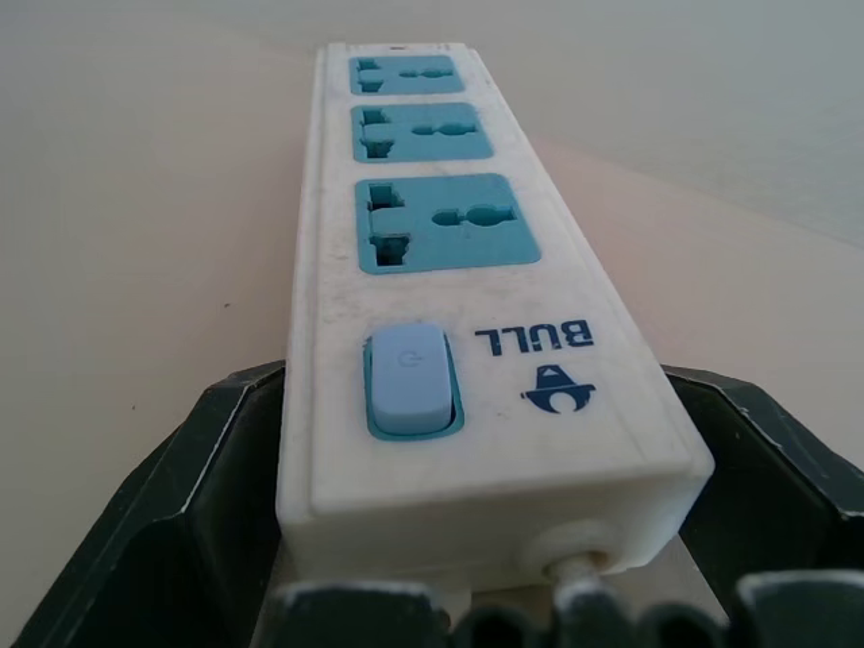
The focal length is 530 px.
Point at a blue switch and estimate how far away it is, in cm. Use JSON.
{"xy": [412, 388], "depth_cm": 6.7}
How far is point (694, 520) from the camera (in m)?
0.077
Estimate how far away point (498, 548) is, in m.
0.070
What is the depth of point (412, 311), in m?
0.081
